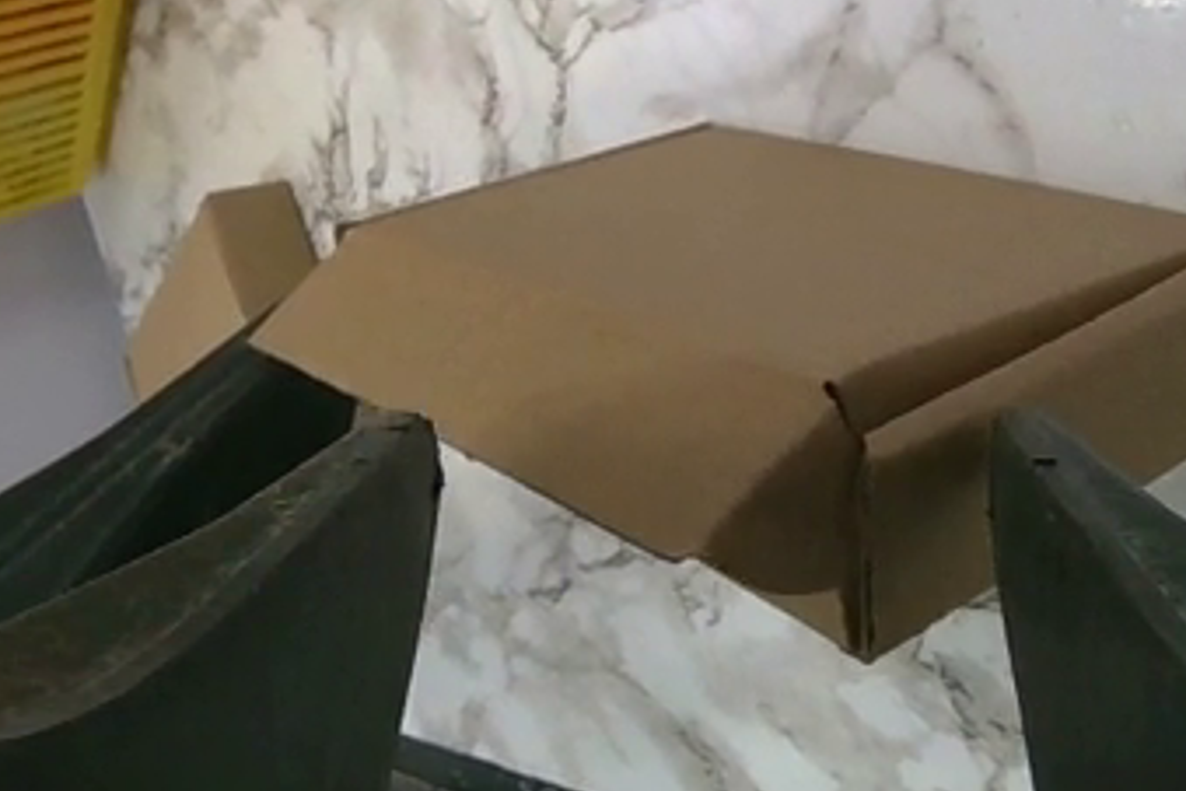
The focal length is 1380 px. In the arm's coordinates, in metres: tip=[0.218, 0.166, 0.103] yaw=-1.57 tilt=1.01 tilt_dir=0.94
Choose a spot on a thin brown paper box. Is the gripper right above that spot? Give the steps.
Thin brown paper box: at (736, 344)
Spot straight below the gripper: (711, 447)
Gap right in the image ≈ -0.010 m
Gap up in the image ≈ 0.007 m
Image right, in the arm's axes = (cos(yaw), sin(yaw)) = (cos(-1.57), sin(-1.57)) = (0.001, -1.000)
Image up, in the arm's axes = (-sin(yaw), cos(yaw)) = (1.000, 0.001)
Move = gap right * image right + gap up * image up = -0.010 * (0.001, -1.000) + 0.007 * (1.000, 0.001) = (0.007, 0.010) m
Target = tip + move = (0.218, 0.166) + (0.007, 0.010) = (0.225, 0.176) m
Length of the move = sqrt(0.007^2 + 0.010^2) = 0.012 m
Lined up (within 0.02 m)? 0.012 < 0.02, so yes
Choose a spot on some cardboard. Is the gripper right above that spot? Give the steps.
Cardboard: at (246, 250)
Spot straight below the gripper: (711, 447)
Gap right in the image ≈ -0.353 m
Gap up in the image ≈ -0.084 m (measured in the arm's xy plane; from this camera angle, the point appears above the landing spot)
Image right, in the arm's axes = (cos(yaw), sin(yaw)) = (cos(-1.57), sin(-1.57)) = (0.001, -1.000)
Image up, in the arm's axes = (-sin(yaw), cos(yaw)) = (1.000, 0.001)
Move = gap right * image right + gap up * image up = -0.353 * (0.001, -1.000) + (-0.084) * (1.000, 0.001) = (-0.084, 0.353) m
Target = tip + move = (0.218, 0.166) + (-0.084, 0.353) = (0.134, 0.519) m
Length of the move = sqrt((-0.084)^2 + 0.353^2) = 0.363 m
Lined up (within 0.02 m)? 0.363 >= 0.02, so no
